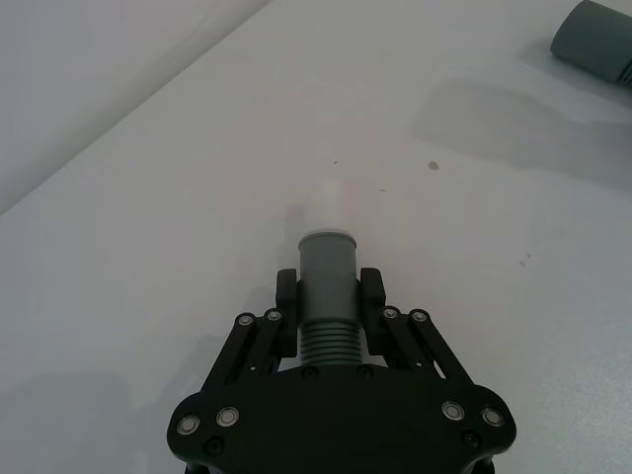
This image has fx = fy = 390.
Prompt: Need the camera-distance difference: the spot at <236, 154> minus the spot at <343, 356>. Answer in inches.
Response: 2.8 inches.

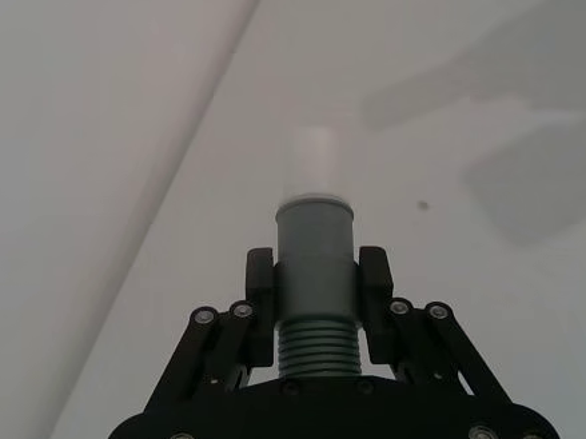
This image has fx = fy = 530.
Prompt: Need the camera-distance difference: the spot at <345, 170> minus the spot at <454, 274>. Answer in inches.
Response: 1.9 inches.

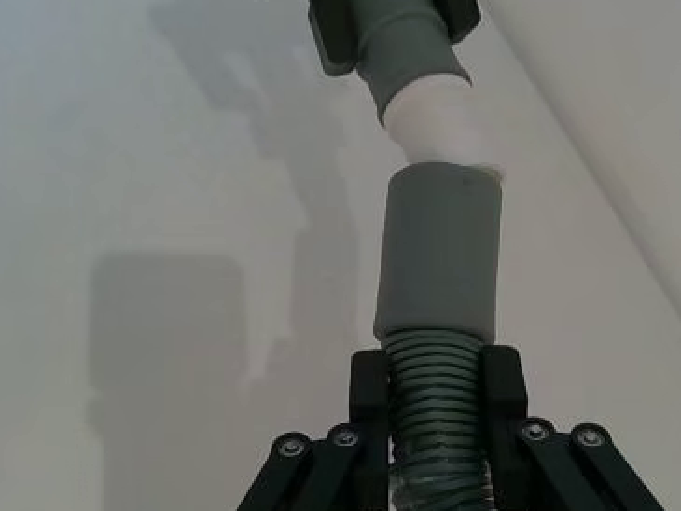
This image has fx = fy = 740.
Prompt: Need the camera-distance difference: the spot at <476, 235> minus the spot at <318, 452>. Answer in inches.
Response: 1.1 inches.

